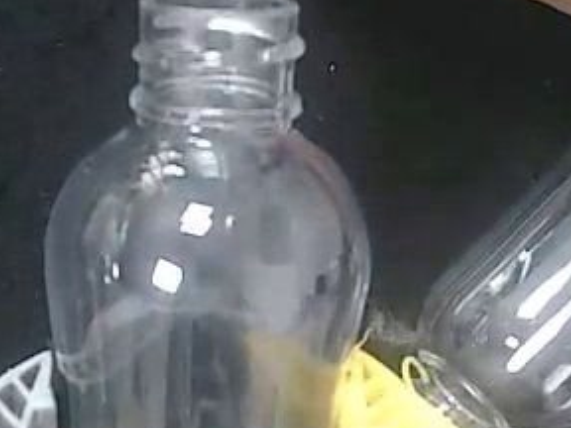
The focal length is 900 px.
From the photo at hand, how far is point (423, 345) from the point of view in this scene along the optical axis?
0.618 feet

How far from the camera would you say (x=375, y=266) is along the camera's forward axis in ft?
0.675

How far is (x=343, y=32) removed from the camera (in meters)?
0.211

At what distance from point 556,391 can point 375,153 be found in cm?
6.5

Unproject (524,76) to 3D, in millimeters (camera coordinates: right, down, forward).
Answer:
(54, -31, 215)

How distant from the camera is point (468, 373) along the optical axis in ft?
0.589

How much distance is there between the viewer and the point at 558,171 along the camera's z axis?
7.86 inches

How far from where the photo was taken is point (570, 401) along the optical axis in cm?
17.8

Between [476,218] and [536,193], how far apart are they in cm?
1.5

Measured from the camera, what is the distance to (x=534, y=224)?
186mm

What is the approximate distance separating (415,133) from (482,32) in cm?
2.8

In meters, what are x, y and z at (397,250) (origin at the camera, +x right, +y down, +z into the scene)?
(0.025, 0.008, 0.207)

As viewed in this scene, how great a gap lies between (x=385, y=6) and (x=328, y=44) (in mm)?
16

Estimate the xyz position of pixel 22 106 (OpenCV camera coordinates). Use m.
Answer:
(-0.060, -0.025, 0.202)

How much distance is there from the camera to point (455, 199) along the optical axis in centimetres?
21.0

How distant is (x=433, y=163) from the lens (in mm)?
210
